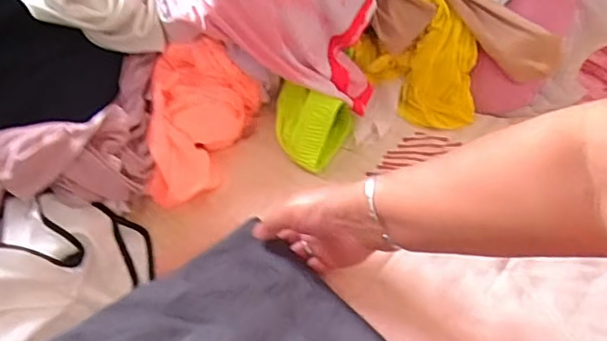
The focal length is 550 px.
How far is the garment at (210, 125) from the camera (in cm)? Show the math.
Opposite edges: (203, 38), (203, 194)
Real span ≈ 17.4 cm
Apparent span = 194 - 38 = 156 px
Distance = focal length × real span / apparent span = 550 × 17.4 / 156 = 61.3 cm
